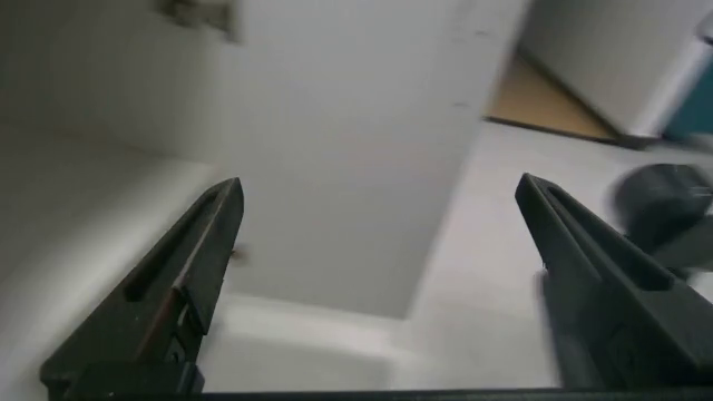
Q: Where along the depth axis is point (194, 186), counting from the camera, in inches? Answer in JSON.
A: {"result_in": 23.2}
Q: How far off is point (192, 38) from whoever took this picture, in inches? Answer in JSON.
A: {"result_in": 19.3}
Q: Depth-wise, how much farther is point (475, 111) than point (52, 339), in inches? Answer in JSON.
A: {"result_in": 7.6}
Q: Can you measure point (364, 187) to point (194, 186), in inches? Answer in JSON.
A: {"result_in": 10.9}
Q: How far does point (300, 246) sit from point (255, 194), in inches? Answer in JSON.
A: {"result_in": 5.3}
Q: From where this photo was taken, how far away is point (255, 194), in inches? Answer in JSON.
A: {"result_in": 24.7}
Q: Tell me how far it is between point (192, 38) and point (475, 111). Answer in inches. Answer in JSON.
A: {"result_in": 16.1}
